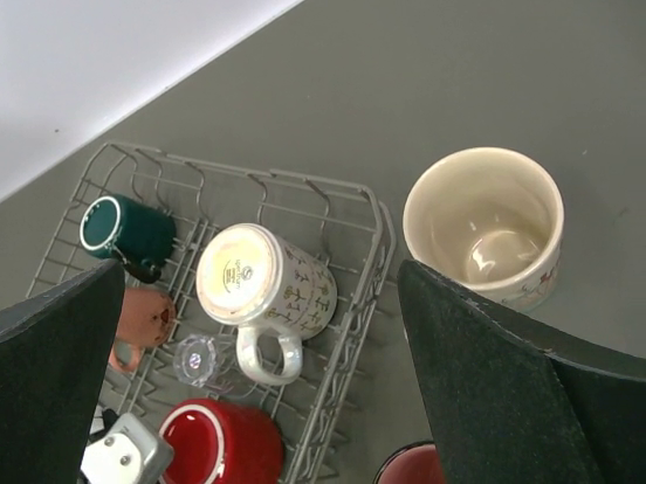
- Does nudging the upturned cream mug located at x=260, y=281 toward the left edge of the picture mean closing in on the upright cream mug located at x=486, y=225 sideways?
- No.
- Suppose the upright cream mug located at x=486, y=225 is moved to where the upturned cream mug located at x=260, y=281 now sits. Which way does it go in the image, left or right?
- Left.
